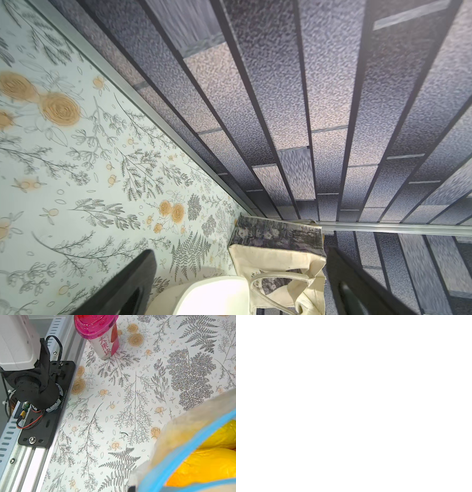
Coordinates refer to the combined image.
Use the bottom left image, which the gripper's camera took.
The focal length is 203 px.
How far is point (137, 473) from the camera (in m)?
0.357
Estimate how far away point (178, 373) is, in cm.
45.0
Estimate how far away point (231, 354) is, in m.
0.455
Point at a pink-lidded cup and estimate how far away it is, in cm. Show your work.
Position in the image: (97, 327)
Endpoints: (76, 329), (116, 328)
Span in the image = √((116 − 76)² + (329 − 328)²) = 40 px
True span ≈ 8.7 cm
Distance from the camera = focal length × true span / span in the image = 203 × 8.7 / 40 = 44.2 cm
